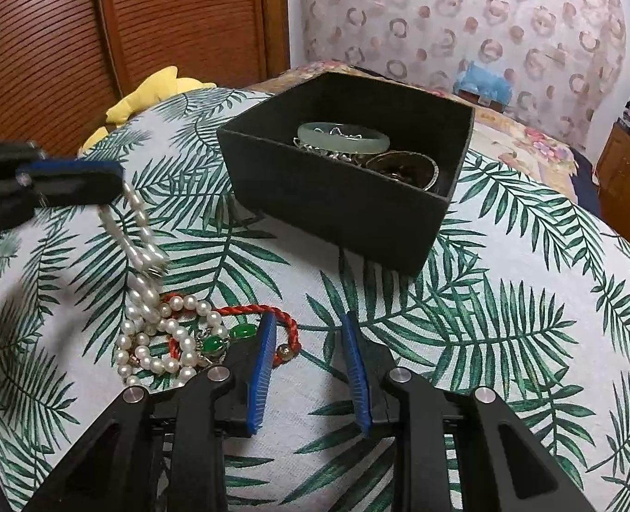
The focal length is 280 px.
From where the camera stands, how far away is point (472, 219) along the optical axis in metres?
0.172

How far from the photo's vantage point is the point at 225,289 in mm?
146

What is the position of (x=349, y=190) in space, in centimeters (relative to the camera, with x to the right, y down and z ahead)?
(1.6, -2.9, 12.4)

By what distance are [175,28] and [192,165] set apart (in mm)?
922

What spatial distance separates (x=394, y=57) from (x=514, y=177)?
1.931m

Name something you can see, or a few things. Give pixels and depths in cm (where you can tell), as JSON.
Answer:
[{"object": "pale bangle", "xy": [342, 138]}, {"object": "pearl strand", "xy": [145, 236]}, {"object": "black box", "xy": [337, 202], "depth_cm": 13.4}]

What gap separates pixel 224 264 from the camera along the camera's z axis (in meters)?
0.156

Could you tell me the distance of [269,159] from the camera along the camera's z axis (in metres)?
0.137

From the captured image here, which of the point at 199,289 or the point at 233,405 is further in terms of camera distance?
the point at 199,289

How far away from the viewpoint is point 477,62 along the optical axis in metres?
1.293

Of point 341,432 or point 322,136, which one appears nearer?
point 341,432

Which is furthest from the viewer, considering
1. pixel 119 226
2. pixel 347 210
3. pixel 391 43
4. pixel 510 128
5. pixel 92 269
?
pixel 391 43

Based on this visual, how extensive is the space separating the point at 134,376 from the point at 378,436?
0.118m

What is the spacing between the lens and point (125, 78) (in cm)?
62.2

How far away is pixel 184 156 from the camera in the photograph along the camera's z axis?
0.763ft

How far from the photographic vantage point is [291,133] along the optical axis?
20.1cm

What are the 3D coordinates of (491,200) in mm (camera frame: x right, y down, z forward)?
(135, -41, 184)

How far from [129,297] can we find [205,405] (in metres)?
0.115
